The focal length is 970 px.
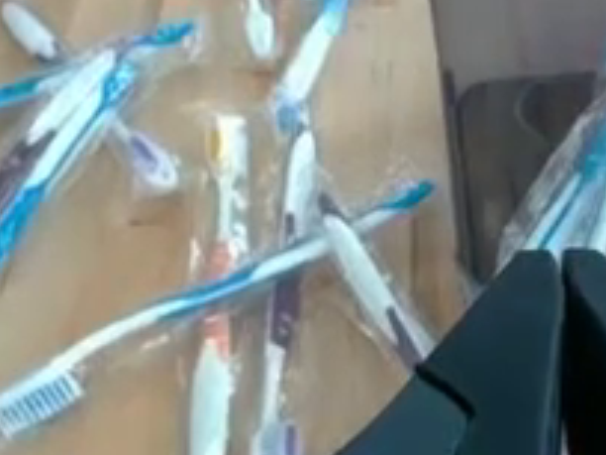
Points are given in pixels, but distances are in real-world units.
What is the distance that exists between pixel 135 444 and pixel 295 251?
3.55 inches

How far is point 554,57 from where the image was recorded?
44.5 cm

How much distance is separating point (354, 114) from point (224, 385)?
14.7 centimetres

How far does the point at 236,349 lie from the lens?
1.244 feet

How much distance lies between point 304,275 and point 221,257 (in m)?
0.04

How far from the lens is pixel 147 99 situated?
1.555 feet

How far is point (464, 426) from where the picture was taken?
67 mm

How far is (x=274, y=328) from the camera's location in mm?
382

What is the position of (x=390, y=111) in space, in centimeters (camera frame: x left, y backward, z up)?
(-4.2, -45.3, 5.4)

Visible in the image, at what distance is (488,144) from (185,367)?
16.2 cm

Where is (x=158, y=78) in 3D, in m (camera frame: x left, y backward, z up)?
(0.067, -0.480, 0.072)

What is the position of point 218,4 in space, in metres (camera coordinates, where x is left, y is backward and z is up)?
(0.043, -0.518, 0.118)

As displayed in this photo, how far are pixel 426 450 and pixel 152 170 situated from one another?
1.270ft

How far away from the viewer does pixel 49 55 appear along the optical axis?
19.81 inches

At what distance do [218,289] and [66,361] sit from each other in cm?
5.9

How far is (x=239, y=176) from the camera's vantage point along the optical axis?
17.13 inches

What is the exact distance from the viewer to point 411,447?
0.07 metres

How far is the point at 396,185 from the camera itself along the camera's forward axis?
1.393ft
